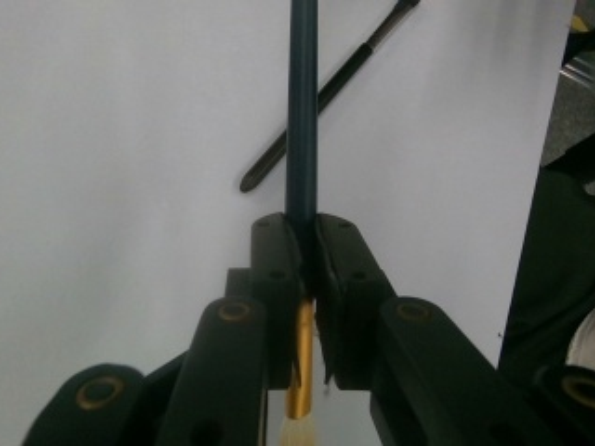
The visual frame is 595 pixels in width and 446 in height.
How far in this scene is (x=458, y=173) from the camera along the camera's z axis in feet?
0.73

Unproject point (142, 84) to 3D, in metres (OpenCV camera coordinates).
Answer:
(-0.070, -0.063, 0.177)

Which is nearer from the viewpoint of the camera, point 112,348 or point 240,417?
point 240,417

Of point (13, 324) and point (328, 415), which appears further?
point (328, 415)

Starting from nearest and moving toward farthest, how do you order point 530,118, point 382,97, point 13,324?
point 13,324 → point 382,97 → point 530,118

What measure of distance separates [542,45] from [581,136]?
3.645ft

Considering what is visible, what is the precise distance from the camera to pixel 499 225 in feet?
0.74

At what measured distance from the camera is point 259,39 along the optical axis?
0.20 meters

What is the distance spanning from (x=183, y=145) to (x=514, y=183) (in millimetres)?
181

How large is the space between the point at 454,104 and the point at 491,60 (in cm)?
4.4

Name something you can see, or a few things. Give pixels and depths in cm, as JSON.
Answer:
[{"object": "handle", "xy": [300, 119], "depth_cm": 8.9}]

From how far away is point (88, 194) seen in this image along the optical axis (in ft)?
0.53

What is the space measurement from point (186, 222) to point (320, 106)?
0.09 metres

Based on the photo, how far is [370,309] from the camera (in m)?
0.07

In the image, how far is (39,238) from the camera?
15.1 cm

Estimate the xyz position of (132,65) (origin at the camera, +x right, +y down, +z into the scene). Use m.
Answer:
(-0.075, -0.071, 0.177)

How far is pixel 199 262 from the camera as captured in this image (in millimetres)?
170

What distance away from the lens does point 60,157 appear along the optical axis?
0.16m
